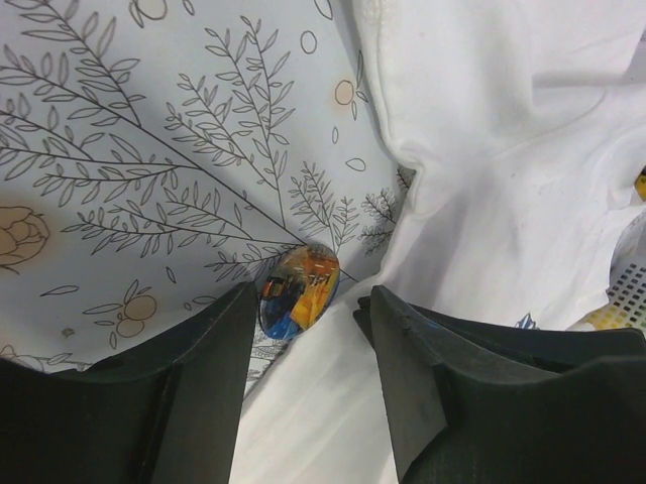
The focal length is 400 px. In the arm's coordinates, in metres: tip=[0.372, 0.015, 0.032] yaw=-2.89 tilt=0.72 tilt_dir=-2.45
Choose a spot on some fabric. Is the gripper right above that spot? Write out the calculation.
Fabric: pixel (501, 101)
Spot straight below the gripper: (299, 283)
Gap right in the picture ≈ 0.116 m
Gap up in the picture ≈ 0.052 m
Picture right, in the arm's axes = (cos(yaw), sin(yaw)) = (cos(-2.89), sin(-2.89)) = (-0.969, -0.249)
Picture up, in the arm's axes = (-sin(yaw), cos(yaw)) = (0.249, -0.969)
Move = gap right × picture right + gap up × picture up = 0.116 × (-0.969, -0.249) + 0.052 × (0.249, -0.969) = (-0.099, -0.079) m
Target = tip + move = (0.372, 0.015) + (-0.099, -0.079) = (0.273, -0.064) m
Length of the move = √((-0.099)² + (-0.079)²) = 0.127 m
Lined up (within 0.02 m)? 0.127 ≥ 0.02, so no
